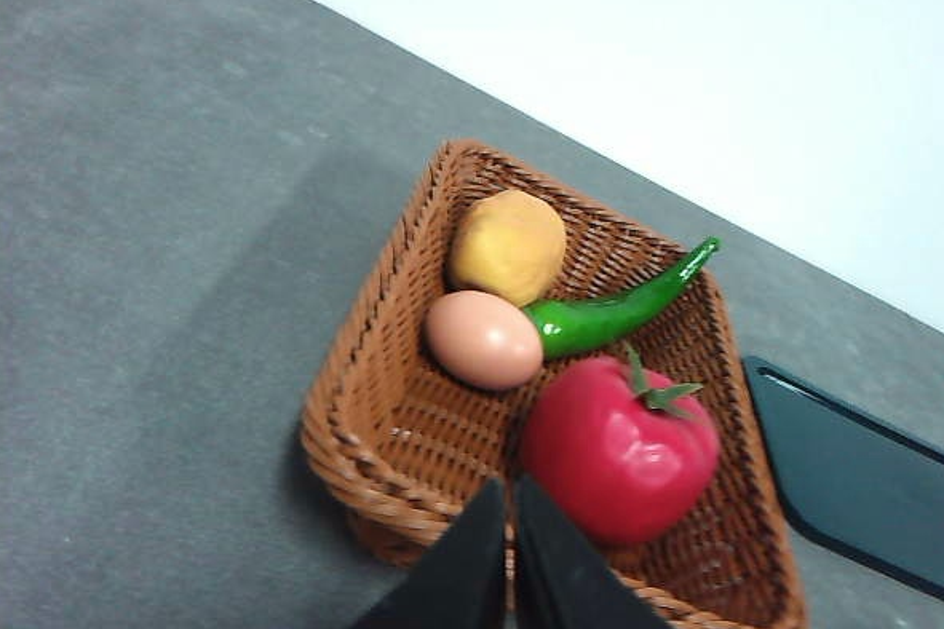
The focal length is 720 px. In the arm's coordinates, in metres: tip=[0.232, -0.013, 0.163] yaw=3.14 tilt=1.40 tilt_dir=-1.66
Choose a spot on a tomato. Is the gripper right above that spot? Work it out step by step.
Tomato: pixel (620, 446)
Going straight down, the gripper lands: below the image
Offset right in the image: about 0.078 m
Offset up in the image: about 0.119 m
Image right, in the arm's axes = (cos(yaw), sin(yaw)) = (cos(3.14), sin(3.14)) = (-1.000, 0.002)
Image up, in the arm's axes = (-sin(yaw), cos(yaw)) = (-0.002, -1.000)
Move = offset right * image right + offset up * image up = 0.078 * (-1.000, 0.002) + 0.119 * (-0.002, -1.000) = (-0.078, -0.119) m
Goal = tip + move = (0.232, -0.013) + (-0.078, -0.119) = (0.154, -0.132) m
Length of the move = sqrt((-0.078)^2 + (-0.119)^2) = 0.142 m
Lined up (within 0.02 m)? 0.142 >= 0.02, so no
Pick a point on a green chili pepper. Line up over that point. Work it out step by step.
Green chili pepper: pixel (620, 313)
Going straight down, the gripper lands: below the image
Offset right in the image: about 0.112 m
Offset up in the image: about 0.269 m
Image right, in the arm's axes = (cos(yaw), sin(yaw)) = (cos(3.14), sin(3.14)) = (-1.000, 0.002)
Image up, in the arm's axes = (-sin(yaw), cos(yaw)) = (-0.002, -1.000)
Move = offset right * image right + offset up * image up = 0.112 * (-1.000, 0.002) + 0.269 * (-0.002, -1.000) = (-0.113, -0.269) m
Goal = tip + move = (0.232, -0.013) + (-0.113, -0.269) = (0.119, -0.282) m
Length of the move = sqrt((-0.113)^2 + (-0.269)^2) = 0.292 m
Lined up before the move (within 0.02 m)? 0.292 >= 0.02, so no
